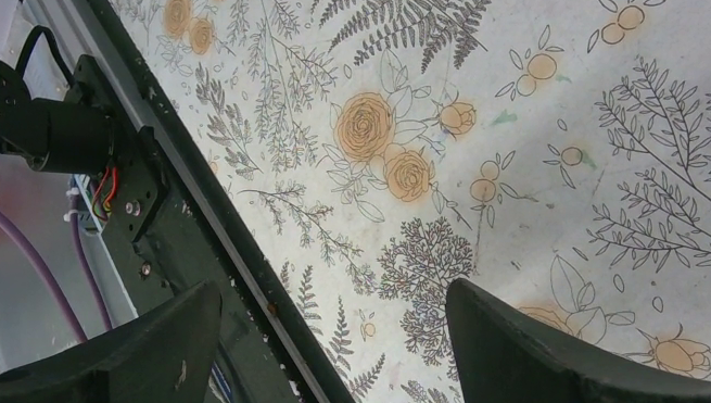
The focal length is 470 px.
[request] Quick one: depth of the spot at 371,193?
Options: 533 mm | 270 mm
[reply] 270 mm
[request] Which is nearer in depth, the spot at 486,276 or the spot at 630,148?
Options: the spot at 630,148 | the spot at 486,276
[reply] the spot at 630,148
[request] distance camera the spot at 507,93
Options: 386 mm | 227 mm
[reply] 227 mm
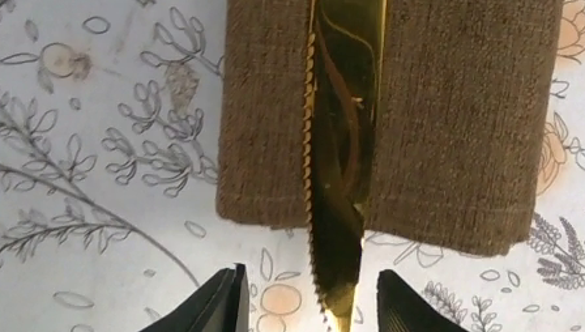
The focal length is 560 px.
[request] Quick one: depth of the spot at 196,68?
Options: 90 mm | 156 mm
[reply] 156 mm
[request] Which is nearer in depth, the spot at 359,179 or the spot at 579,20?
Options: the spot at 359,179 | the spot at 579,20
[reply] the spot at 359,179
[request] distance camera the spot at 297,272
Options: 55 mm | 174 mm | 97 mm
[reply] 174 mm
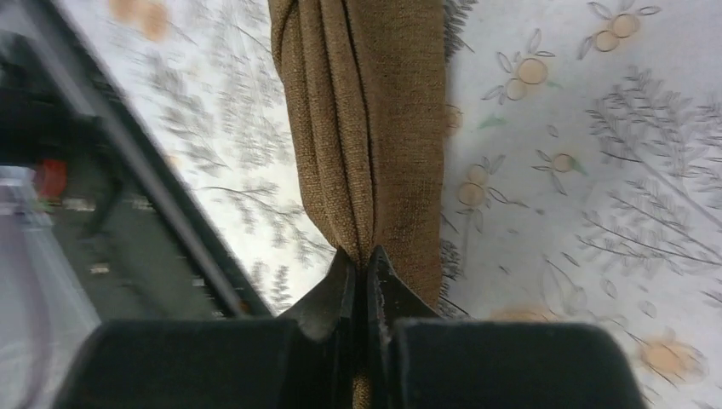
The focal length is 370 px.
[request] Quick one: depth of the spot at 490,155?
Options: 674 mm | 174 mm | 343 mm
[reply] 174 mm
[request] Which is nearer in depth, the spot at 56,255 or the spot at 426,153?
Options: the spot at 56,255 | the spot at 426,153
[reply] the spot at 426,153
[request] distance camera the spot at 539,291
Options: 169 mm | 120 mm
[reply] 169 mm
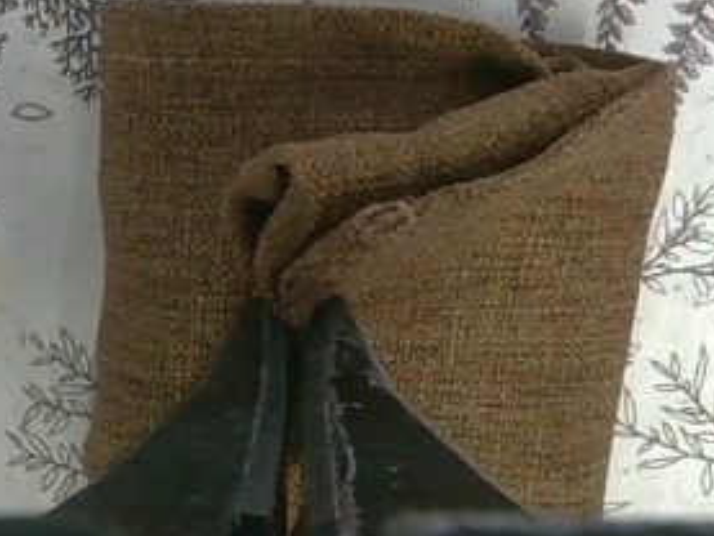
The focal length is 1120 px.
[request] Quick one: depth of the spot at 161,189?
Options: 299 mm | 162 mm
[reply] 162 mm
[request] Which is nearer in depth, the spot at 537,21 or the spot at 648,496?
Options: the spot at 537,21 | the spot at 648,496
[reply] the spot at 537,21
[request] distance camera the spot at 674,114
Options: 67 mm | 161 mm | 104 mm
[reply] 161 mm
